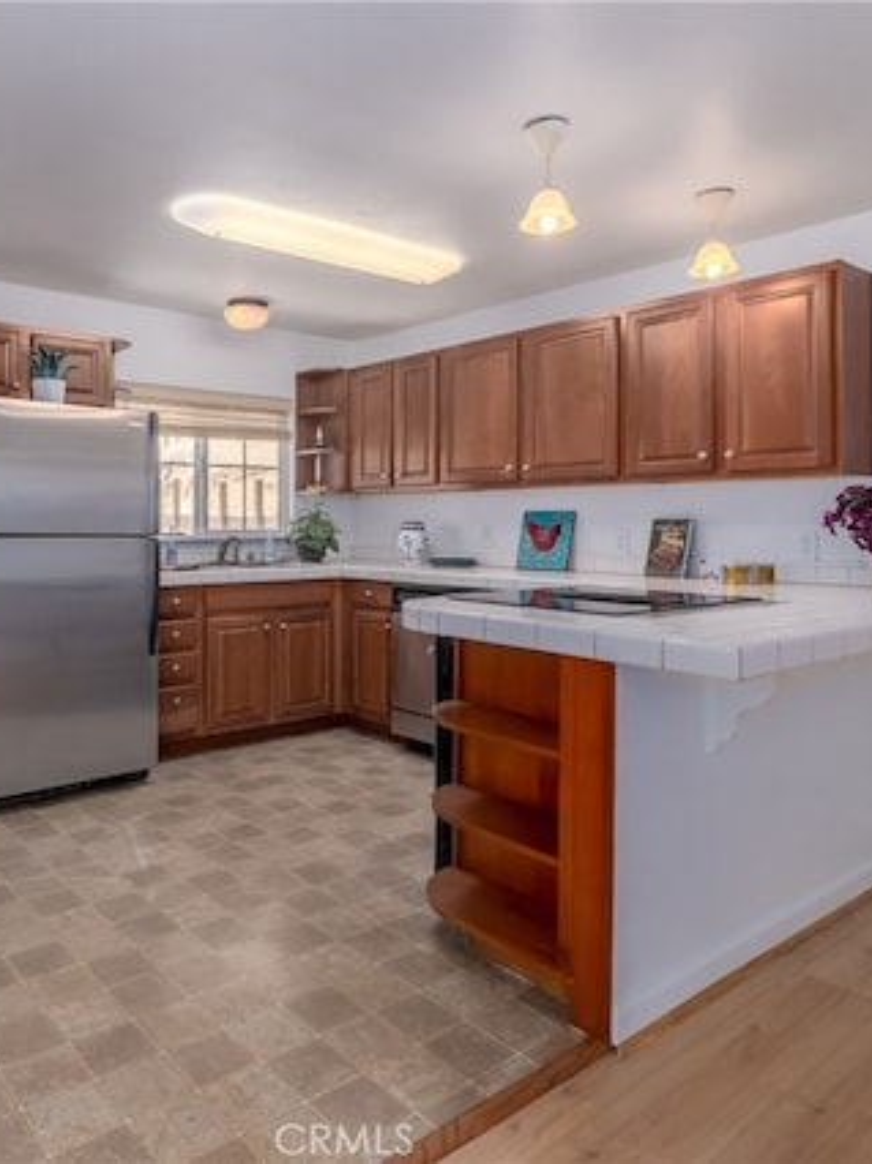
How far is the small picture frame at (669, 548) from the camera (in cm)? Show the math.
Endpoints: (669, 517), (669, 578)
Actual size ≈ 27.1 cm
Size in pixels = 578 - 517 = 61 px
Focal length ≈ 870 px
Depth = focal length × actual size / size in pixels = 870 × 27.1 / 61 = 386.5 cm
